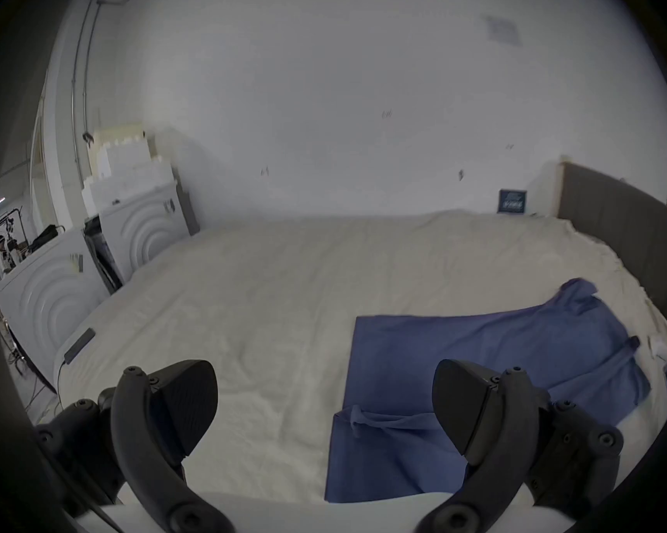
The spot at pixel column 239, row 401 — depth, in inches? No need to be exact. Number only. 11
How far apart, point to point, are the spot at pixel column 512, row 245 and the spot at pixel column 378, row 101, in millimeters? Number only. 791
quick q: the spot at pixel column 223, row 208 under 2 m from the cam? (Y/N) Y
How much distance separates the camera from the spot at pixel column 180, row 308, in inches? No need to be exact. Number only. 20
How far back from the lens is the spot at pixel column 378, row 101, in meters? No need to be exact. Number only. 0.77
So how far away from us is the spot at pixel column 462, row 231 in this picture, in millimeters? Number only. 712
